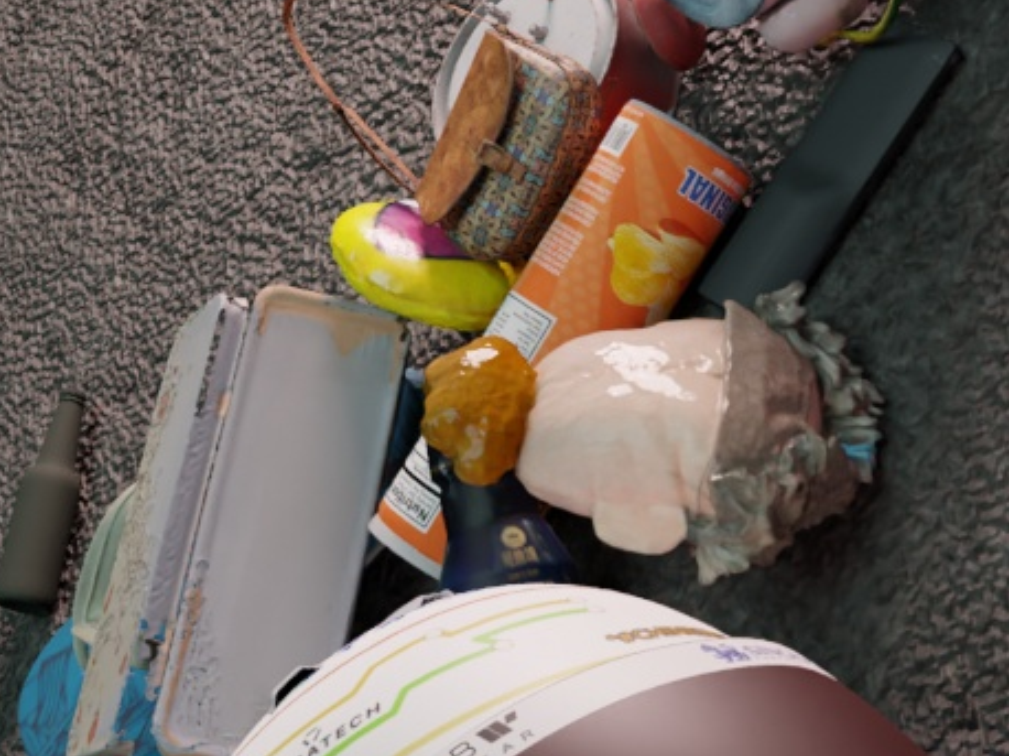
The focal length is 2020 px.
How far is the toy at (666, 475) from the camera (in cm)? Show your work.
Edges: (371, 528), (882, 399)
Physical size parallel to the image plane: about 19.9 cm
Apparent size = sqrt((882 - 371)^2 + (528 - 399)^2) = 527 px
Depth = focal length * physical size / apparent size = 2020 * 19.9 / 527 = 76.3 cm
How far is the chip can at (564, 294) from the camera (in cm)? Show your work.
Edges: (695, 135), (413, 566)
Physical size parallel to the image plane: about 21.7 cm
Apparent size = sqrt((695 - 413)^2 + (566 - 135)^2) = 515 px
Depth = focal length * physical size / apparent size = 2020 * 21.7 / 515 = 85.1 cm
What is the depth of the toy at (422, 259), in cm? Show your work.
Edges: (337, 217), (492, 316)
Physical size parallel to the image plane: about 8.2 cm
Apparent size = sqrt((492 - 337)^2 + (316 - 217)^2) = 184 px
Depth = focal length * physical size / apparent size = 2020 * 8.2 / 184 = 90.0 cm
